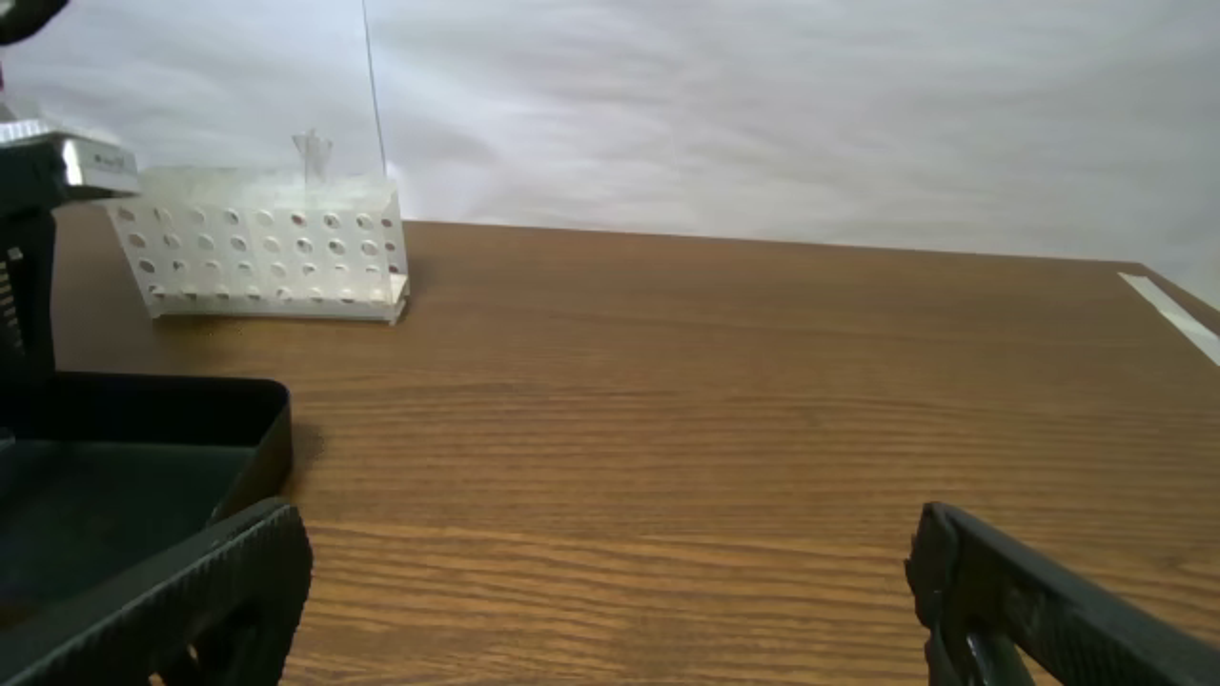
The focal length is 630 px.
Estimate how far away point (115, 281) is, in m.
0.49
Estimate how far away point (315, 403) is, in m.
0.38
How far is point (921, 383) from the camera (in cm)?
43.7
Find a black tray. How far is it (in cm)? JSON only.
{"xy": [145, 454], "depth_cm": 33.4}
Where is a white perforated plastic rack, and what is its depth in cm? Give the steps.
Position in the image: (248, 241)
Edge pixels: (121, 240), (405, 249)
Apparent size = sqrt((405 - 121)**2 + (249 - 240)**2) = 284 px
True size ~ 19.4 cm
Distance = focal length * true size / apparent size = 630 * 19.4 / 284 = 43.0 cm
